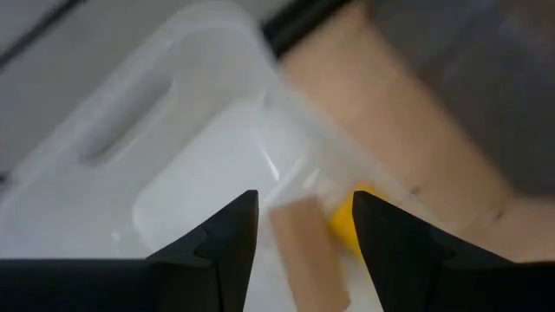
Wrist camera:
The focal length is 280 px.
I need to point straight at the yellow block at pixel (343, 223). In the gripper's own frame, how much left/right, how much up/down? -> Right by 1.0 inches / down by 1.1 inches
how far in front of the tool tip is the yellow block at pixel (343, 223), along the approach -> 1.4 inches
